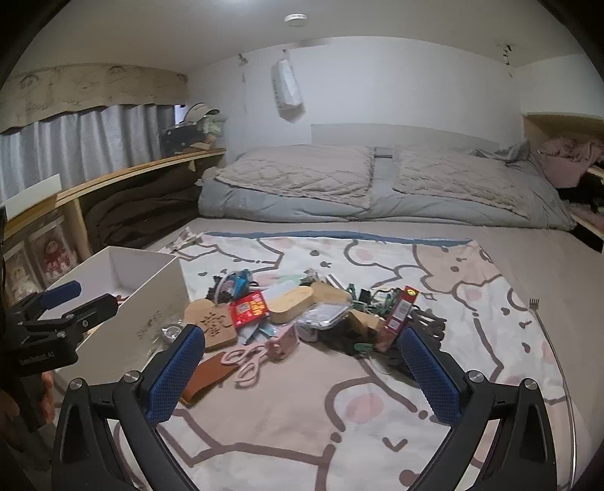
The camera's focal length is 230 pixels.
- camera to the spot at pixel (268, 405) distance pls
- Roughly 24.5cm.
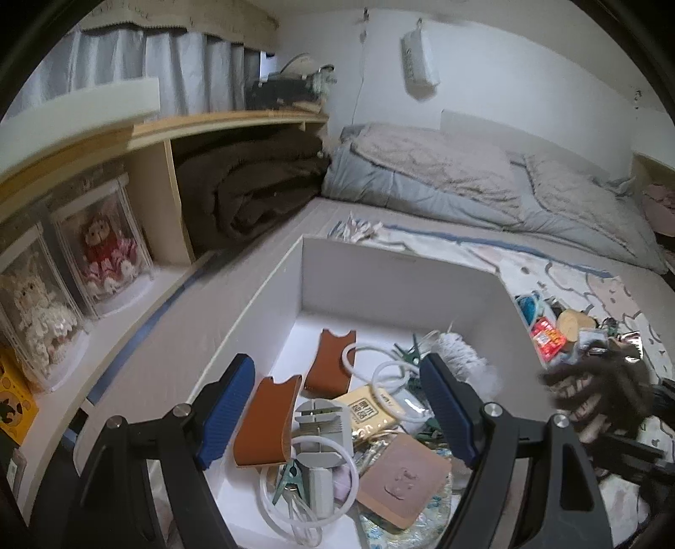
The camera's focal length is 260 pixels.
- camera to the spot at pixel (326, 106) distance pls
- Roughly 106.6cm.
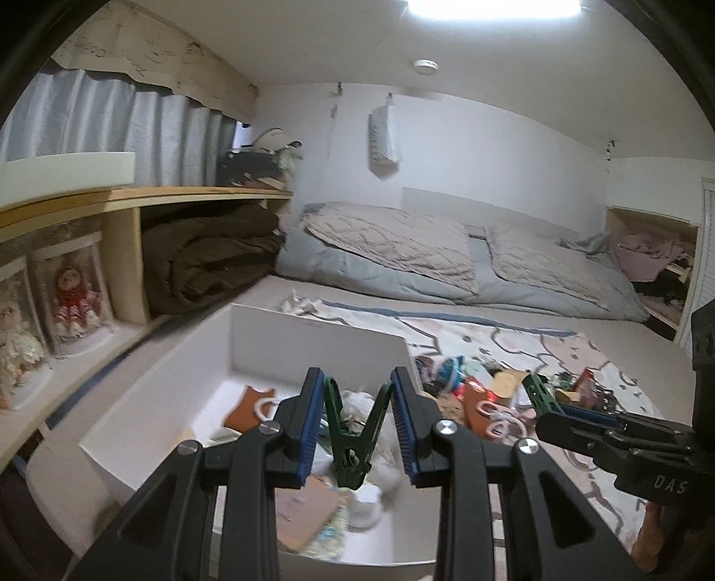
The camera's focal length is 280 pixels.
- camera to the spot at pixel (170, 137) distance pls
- Roughly 66.9cm.
